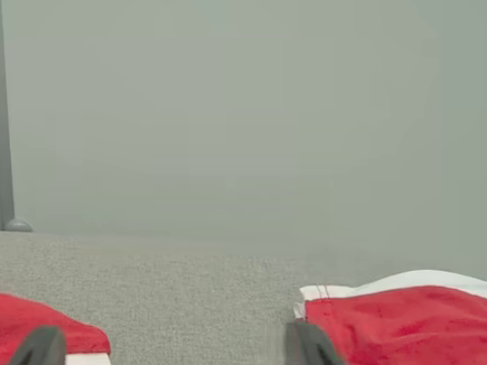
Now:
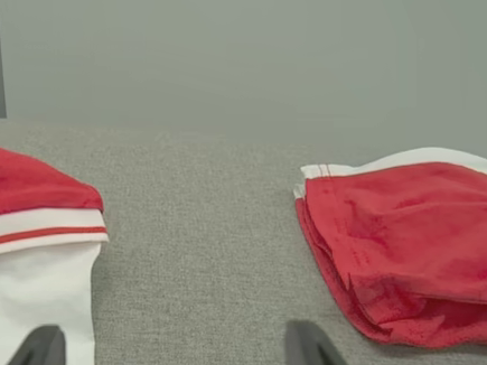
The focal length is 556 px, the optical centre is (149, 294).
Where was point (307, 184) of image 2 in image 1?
[307, 305]
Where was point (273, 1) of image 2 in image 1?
[267, 109]
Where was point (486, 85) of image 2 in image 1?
[475, 180]
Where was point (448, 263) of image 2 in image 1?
out of view
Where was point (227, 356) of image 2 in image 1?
out of view
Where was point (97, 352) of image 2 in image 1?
out of view
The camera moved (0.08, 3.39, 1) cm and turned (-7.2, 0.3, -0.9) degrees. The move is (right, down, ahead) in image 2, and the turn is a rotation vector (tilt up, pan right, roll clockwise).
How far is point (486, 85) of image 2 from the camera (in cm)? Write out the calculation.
In image 1: (475, 180)
Lens distortion: too large to triangulate
Depth ≈ 76.0 cm
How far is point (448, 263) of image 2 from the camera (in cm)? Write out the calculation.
In image 1: out of view, so can't triangulate
Depth ≈ 25.5 cm
